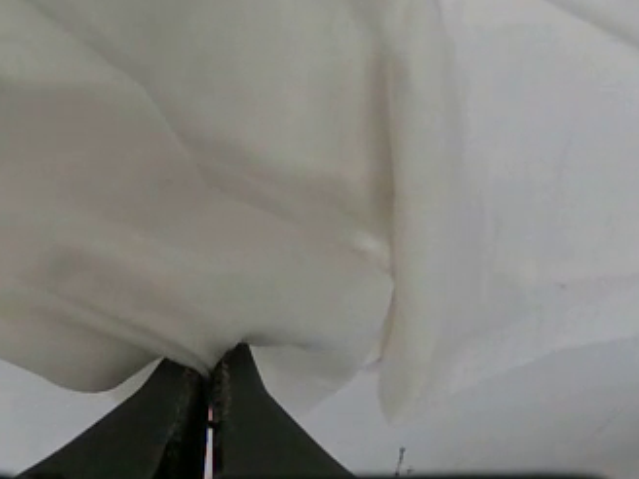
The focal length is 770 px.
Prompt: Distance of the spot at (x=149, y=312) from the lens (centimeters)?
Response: 19 cm.

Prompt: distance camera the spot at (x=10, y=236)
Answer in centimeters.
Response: 17 cm.

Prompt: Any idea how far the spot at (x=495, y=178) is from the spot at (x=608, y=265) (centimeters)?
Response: 7 cm.

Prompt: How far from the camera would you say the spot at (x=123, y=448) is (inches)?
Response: 3 in.

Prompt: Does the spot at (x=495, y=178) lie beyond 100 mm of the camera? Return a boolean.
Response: True

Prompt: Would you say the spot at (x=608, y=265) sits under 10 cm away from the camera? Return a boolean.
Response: False

